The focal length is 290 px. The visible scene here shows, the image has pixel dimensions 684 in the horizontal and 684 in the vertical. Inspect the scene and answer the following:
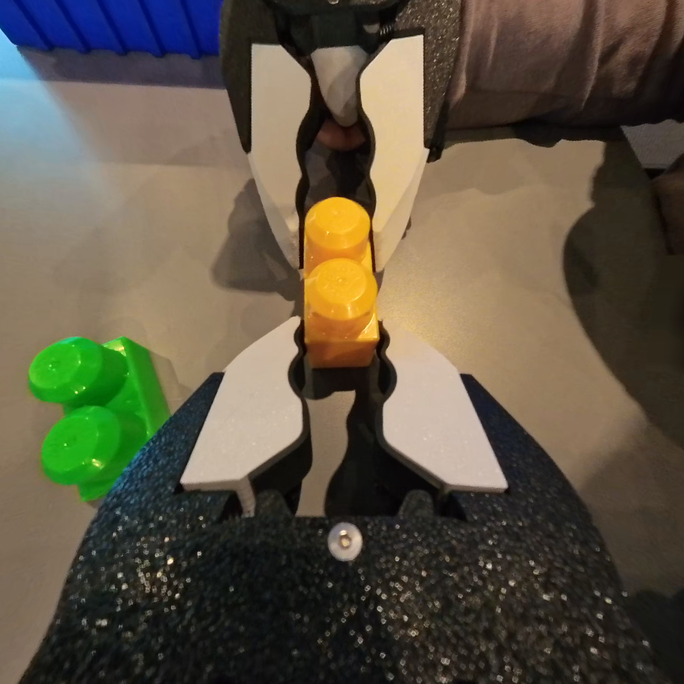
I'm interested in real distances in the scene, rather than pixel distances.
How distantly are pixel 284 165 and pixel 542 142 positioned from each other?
21.5cm

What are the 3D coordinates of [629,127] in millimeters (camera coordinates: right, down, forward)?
(236, -176, 236)

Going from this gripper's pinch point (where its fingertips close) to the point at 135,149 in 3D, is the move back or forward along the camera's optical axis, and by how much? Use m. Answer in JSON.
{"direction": "forward", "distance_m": 0.064}

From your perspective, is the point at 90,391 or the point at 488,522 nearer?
the point at 488,522

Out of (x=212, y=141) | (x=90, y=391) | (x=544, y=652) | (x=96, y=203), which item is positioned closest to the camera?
(x=544, y=652)

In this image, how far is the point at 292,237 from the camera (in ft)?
0.46

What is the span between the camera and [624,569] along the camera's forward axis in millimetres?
123

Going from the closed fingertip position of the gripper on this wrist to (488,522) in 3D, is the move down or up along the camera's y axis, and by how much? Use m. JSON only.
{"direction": "down", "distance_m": 0.044}

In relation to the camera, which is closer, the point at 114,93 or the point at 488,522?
the point at 488,522

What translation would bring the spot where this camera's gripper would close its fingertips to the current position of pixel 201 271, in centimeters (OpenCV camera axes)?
(-8.5, -3.4, 2.9)

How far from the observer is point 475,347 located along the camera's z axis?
0.523 ft

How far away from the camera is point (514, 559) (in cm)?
4.8

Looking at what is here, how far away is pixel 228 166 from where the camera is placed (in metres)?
0.20

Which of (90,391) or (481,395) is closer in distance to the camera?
(481,395)

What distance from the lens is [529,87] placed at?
195 mm

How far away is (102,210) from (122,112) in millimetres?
99

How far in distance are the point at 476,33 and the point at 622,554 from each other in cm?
28.5

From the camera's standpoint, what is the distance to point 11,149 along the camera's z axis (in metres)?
0.20

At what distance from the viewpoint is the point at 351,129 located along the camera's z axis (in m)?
0.17

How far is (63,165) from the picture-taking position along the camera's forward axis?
0.20 meters

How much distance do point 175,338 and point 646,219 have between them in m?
0.31

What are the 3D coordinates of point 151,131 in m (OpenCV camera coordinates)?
(-0.143, -0.158, 0.216)

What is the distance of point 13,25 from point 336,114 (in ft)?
1.01

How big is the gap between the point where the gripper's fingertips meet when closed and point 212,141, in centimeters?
18.4

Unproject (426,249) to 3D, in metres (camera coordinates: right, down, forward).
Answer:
(0.054, -0.059, 0.183)

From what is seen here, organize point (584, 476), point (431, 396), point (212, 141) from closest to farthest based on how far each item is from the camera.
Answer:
point (431, 396)
point (584, 476)
point (212, 141)

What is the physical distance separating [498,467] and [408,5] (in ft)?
0.56
